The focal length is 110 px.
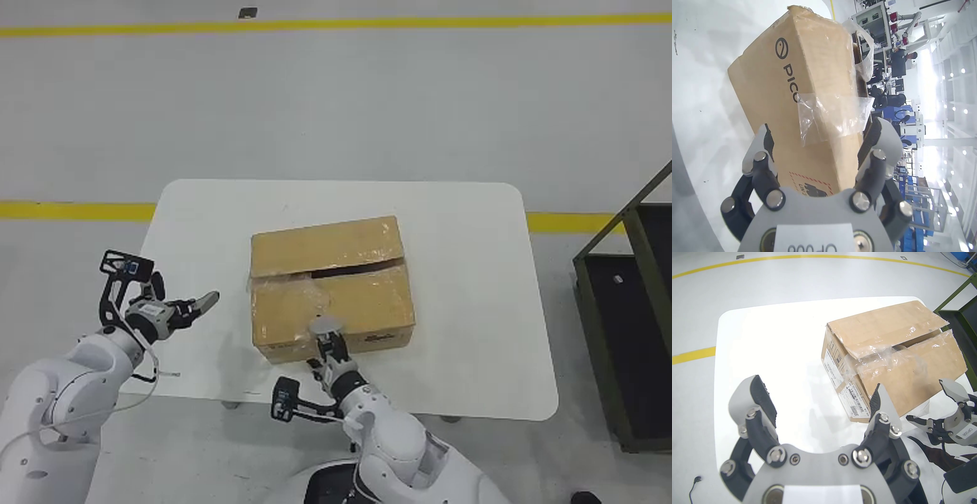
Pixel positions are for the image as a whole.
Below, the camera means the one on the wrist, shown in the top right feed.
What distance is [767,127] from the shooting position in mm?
113

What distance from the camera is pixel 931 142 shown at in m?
4.373

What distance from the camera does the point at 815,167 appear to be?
0.151 m

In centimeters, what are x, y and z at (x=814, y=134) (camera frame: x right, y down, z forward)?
(-0.8, 1.4, 12.6)

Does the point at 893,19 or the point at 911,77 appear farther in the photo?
the point at 911,77

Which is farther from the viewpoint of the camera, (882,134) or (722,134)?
(722,134)

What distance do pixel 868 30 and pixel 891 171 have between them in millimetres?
3987

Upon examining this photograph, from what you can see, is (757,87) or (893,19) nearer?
(757,87)

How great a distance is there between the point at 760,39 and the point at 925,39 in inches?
208.58

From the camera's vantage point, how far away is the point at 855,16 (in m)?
2.967

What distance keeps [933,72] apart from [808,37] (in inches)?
251.77

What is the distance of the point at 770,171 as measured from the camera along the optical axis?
0.231 ft

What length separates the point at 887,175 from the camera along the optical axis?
6.9 cm

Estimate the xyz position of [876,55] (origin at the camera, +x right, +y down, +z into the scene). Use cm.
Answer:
(147.0, -174.5, 290.7)

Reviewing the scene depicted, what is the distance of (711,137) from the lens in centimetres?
16.2

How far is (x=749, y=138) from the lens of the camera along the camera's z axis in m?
0.207

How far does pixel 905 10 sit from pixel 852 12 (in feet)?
6.199
